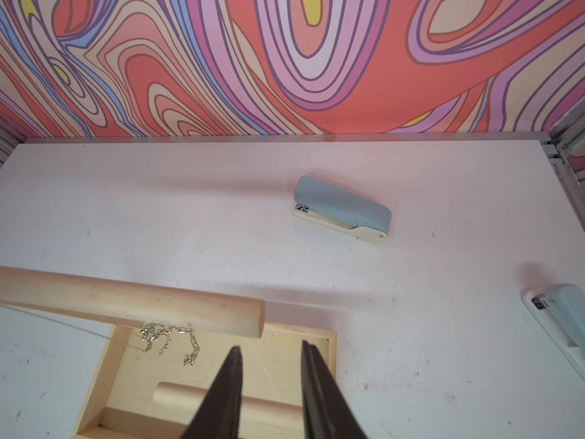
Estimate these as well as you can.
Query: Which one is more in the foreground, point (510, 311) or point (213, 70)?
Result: point (510, 311)
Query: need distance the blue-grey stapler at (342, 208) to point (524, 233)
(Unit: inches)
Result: 10.8
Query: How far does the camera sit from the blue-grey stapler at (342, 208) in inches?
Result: 14.2
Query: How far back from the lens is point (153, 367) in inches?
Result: 12.9
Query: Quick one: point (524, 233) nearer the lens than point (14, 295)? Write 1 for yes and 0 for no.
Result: 0
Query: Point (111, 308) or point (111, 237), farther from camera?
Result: point (111, 237)
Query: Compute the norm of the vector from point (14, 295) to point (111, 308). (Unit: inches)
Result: 2.6
